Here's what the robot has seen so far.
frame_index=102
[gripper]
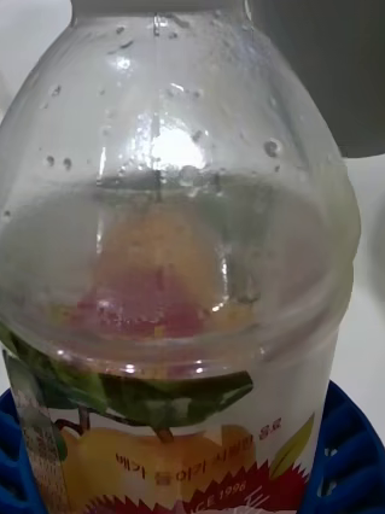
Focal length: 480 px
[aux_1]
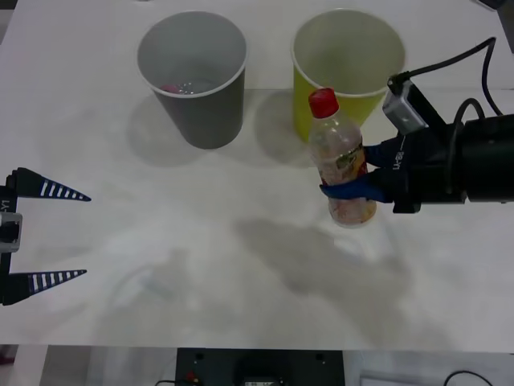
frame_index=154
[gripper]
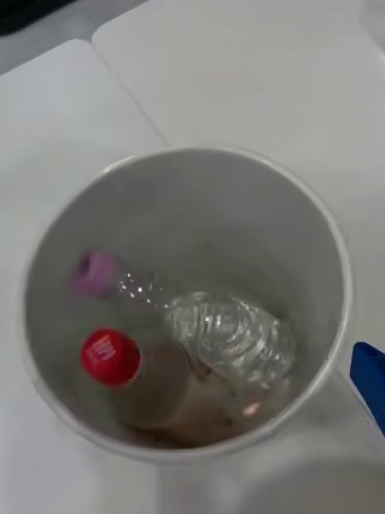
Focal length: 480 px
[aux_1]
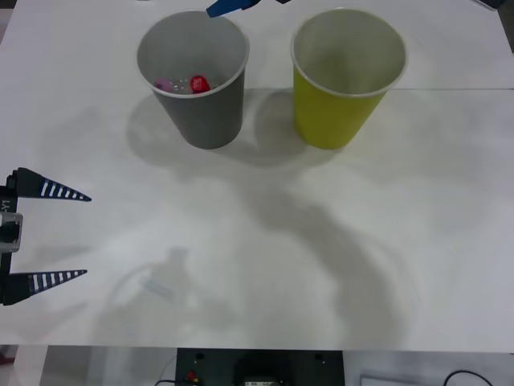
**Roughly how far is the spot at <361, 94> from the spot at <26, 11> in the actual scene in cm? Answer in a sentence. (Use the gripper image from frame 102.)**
It comes to 54.4cm.

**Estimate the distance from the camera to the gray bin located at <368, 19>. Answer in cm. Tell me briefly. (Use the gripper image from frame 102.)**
Depth: 28.6cm.

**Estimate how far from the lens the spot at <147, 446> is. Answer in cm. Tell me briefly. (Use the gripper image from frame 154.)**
Somewhere near 26.1cm.

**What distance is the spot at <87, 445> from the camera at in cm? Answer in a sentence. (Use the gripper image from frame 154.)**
That's 47.5cm.

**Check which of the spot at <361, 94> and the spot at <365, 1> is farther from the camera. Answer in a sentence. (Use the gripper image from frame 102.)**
The spot at <361, 94> is the more distant one.

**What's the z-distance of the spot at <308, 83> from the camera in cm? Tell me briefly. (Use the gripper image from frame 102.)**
36.1cm from the camera.

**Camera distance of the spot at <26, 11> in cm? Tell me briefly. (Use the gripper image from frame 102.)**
66.8cm, roughly.

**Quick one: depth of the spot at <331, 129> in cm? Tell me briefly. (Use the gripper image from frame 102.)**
Close to 40.3cm.

